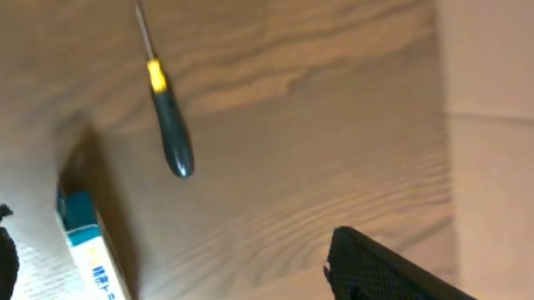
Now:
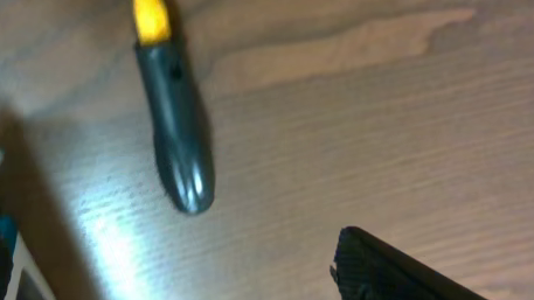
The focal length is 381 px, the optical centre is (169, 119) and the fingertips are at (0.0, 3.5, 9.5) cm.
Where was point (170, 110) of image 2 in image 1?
[169, 122]
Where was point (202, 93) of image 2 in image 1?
[183, 116]
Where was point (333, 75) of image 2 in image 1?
[245, 104]
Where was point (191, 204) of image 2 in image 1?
[183, 173]
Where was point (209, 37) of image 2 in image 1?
[184, 89]
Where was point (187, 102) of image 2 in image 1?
[177, 118]
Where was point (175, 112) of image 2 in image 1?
[172, 123]
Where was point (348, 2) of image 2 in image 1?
[246, 70]
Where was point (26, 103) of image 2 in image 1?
[99, 125]
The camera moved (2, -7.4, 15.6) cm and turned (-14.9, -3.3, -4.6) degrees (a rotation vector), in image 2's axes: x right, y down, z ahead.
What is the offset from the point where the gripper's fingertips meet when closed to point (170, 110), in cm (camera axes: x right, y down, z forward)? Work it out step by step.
Same point in image 1: (169, 122)
Lens distortion: small
Corrected for the turn = (169, 122) rotated by (14.9, 3.3, 4.6) degrees = (195, 22)
Parallax in y = 22 − 110 = -88 px
Pixels from centre = 22 − 119 = -97 px
Depth = (focal length × move down − pixels from centre × move ahead) ÷ parallax = (381 × (-7.4) − (-97) × 15.6) ÷ (-88) = (-2819.4 − (-1513.2)) ÷ (-88) = -1306.2 ÷ (-88) = 14.8 cm
Right of the camera = (x − centre x) × depth ÷ focal length = (170 − 169) × 14.8 ÷ 381 = 0.0 cm
Down from the camera = (y − centre y) × depth ÷ focal length = (110 − 119) × 14.8 ÷ 381 = -0.3 cm
Offset = (right, down, depth) − fingertips = (0.0, -0.3, 14.8) − (0.0, 3.5, 9.5) = (0.0, -3.8, 5.3) cm
Between the fingers? no
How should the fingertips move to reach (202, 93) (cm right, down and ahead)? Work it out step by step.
Same point in image 1: (183, 116)
Lens distortion: small
Corrected for the turn = (183, 116) rotated by (14.9, 3.3, 4.6) degrees = (210, 16)
Parallax in y = 16 − 93 = -77 px
Pixels from centre = 16 − 119 = -103 px
Depth = (focal length × move down − pixels from centre × move ahead) ÷ parallax = (381 × (-7.4) − (-103) × 15.6) ÷ (-77) = (-2819.4 − (-1606.8)) ÷ (-77) = -1212.6 ÷ (-77) = 15.7 cm
Right of the camera = (x − centre x) × depth ÷ focal length = (202 − 169) × 15.7 ÷ 381 = 1.4 cm
Down from the camera = (y − centre y) × depth ÷ focal length = (93 − 119) × 15.7 ÷ 381 = -1.1 cm
Offset = (right, down, depth) − fingertips = (1.4, -1.1, 15.7) − (0.0, 3.5, 9.5) = (1.4, -4.6, 6.2) cm
Between the fingers? no
